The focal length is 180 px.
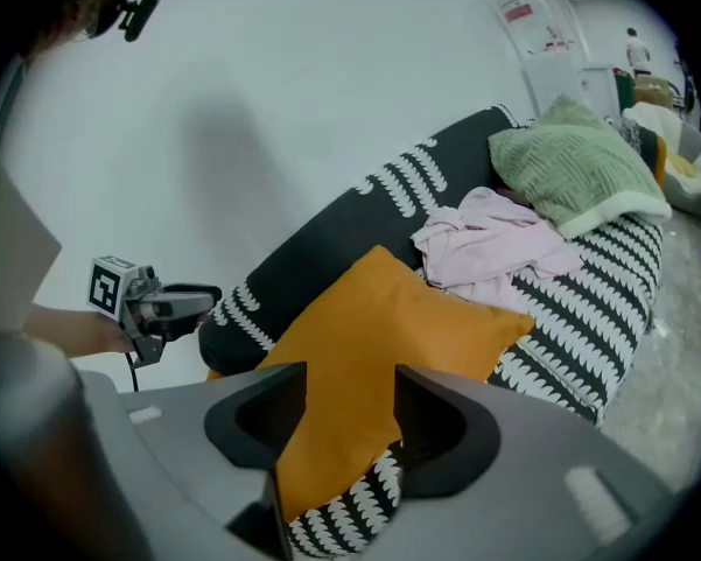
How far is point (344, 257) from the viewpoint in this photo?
0.487 meters

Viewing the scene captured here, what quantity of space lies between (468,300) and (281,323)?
512 millimetres

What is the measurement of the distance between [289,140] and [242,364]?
732 millimetres

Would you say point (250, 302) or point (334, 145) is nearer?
point (334, 145)

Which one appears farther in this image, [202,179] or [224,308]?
[224,308]

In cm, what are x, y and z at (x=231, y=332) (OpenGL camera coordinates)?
(-40.2, -17.7, -51.7)

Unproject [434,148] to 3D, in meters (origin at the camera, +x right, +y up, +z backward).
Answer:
(0.255, 0.404, -0.434)

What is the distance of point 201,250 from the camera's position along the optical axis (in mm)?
434

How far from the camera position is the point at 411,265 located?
20.41 inches

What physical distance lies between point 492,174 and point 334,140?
1.813ft

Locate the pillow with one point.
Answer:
[379, 338]

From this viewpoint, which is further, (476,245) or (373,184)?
(373,184)

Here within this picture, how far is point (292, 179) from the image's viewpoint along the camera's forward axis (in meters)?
0.438

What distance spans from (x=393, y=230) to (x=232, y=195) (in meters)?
0.462

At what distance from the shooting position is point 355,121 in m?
0.405

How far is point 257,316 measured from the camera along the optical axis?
0.516m

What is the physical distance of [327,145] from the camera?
1.377 ft

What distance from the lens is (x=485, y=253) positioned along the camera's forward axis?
0.329 m
